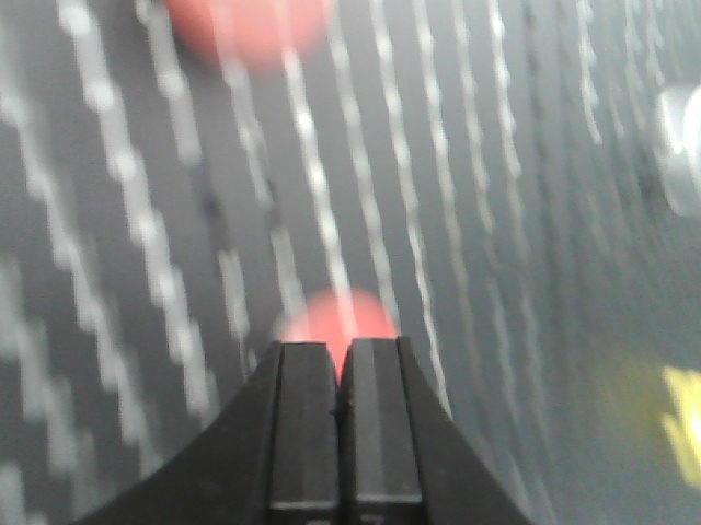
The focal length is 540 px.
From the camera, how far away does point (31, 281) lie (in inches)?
5.05

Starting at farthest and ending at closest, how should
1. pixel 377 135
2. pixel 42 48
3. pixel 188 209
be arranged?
pixel 377 135 → pixel 188 209 → pixel 42 48

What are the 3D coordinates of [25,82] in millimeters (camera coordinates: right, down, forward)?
(-71, -36, 123)

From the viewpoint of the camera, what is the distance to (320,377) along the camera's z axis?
9.5 centimetres

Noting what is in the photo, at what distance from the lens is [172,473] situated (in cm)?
6.7

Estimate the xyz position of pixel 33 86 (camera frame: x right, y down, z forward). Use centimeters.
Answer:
(-7.0, -3.5, 12.4)

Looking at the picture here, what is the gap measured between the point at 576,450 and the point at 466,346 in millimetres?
99

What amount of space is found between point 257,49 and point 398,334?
3.94 inches

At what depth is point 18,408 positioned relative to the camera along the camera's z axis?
130mm

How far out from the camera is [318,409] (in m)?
0.086

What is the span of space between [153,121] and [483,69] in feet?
0.395

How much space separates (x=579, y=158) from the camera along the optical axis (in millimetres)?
233

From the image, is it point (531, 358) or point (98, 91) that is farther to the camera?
point (531, 358)

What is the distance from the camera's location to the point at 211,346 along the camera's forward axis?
15.2 centimetres

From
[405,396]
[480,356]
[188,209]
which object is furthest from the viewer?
[480,356]

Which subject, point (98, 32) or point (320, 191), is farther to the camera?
point (320, 191)

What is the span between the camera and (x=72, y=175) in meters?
0.131

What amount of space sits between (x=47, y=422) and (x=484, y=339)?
152 millimetres

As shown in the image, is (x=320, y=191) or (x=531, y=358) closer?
(x=320, y=191)

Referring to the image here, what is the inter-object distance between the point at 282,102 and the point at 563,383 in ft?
0.590

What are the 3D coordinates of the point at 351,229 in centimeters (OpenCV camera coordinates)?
(0.4, -0.3, 17.3)

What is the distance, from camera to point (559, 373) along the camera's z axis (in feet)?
0.787

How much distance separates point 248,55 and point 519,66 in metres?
0.116
